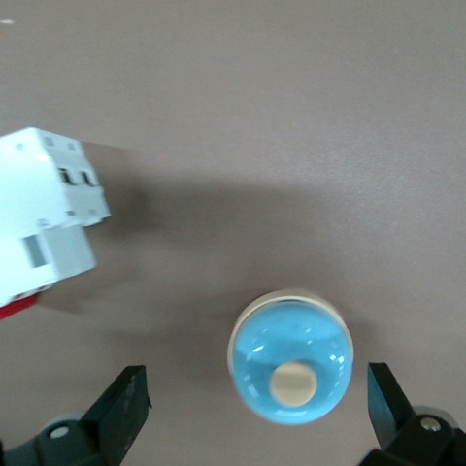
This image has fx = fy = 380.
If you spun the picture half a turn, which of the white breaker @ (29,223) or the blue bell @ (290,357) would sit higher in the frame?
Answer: The blue bell
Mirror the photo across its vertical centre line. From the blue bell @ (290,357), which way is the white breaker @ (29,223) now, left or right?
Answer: Right
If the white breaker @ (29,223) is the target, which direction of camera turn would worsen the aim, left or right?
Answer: Right
